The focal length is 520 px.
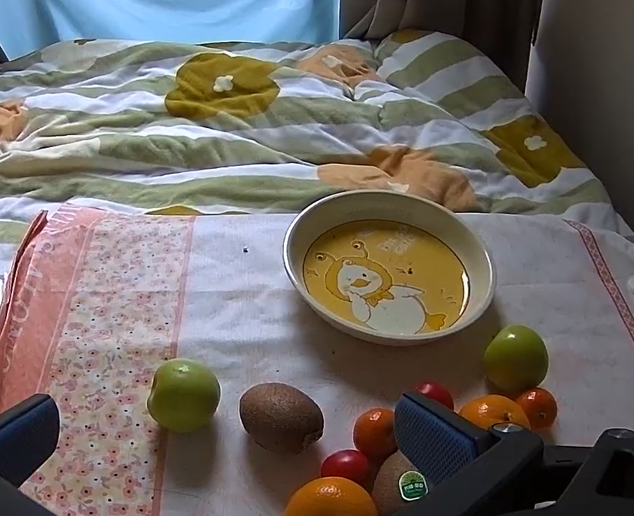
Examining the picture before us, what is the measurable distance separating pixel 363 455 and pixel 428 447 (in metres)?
0.24

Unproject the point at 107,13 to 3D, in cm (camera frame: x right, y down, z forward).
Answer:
(-64.4, -80.2, 145.7)

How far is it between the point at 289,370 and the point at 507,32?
1.44 m

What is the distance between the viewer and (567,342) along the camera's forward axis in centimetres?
45.9

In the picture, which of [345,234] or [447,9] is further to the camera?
[447,9]

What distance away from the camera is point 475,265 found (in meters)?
0.50

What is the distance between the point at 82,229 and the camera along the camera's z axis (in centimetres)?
52.7

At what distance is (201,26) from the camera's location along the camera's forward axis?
5.030 ft

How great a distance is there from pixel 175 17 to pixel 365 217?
4.239ft

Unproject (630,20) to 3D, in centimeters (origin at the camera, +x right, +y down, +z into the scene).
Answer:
(78.0, -56.4, 99.7)

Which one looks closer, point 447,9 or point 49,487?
point 49,487

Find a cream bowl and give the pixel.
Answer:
(479, 256)

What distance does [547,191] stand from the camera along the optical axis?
0.93 m

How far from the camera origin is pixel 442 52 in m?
1.23

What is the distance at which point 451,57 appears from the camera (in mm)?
1222

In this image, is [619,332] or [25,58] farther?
[25,58]

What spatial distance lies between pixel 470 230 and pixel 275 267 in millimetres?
200

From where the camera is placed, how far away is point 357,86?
48.60 inches
